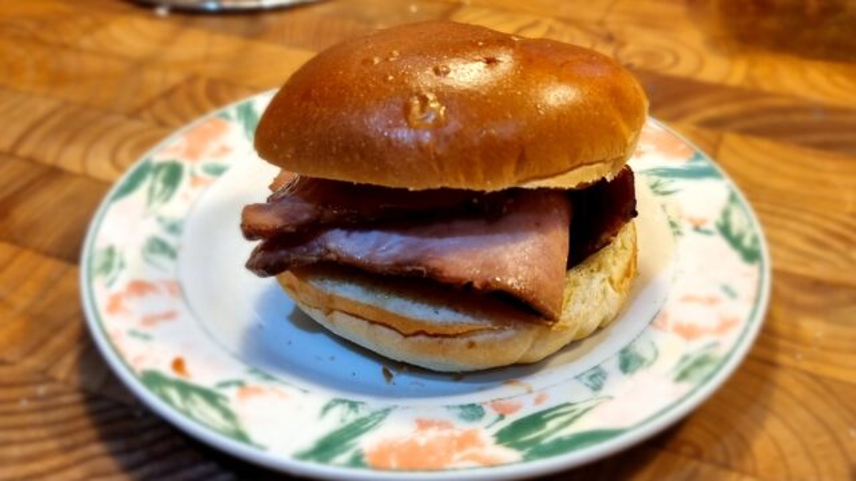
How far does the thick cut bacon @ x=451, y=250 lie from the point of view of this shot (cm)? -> 34.4 cm from the camera.
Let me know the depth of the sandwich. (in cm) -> Roughly 35.4 cm.
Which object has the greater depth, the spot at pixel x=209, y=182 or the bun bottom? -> It's the spot at pixel x=209, y=182.
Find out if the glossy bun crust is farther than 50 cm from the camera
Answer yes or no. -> No
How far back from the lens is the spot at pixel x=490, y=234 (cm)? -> About 34.7 cm.
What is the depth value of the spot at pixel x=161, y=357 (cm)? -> 35.0 cm or so.
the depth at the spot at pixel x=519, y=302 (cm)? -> Maybe 34.7 cm.
